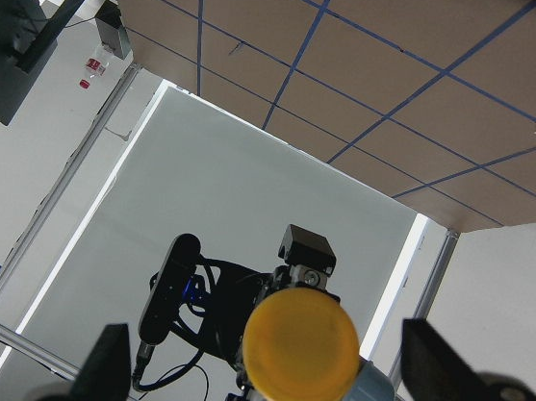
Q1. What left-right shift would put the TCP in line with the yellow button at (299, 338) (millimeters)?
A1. right 10 mm

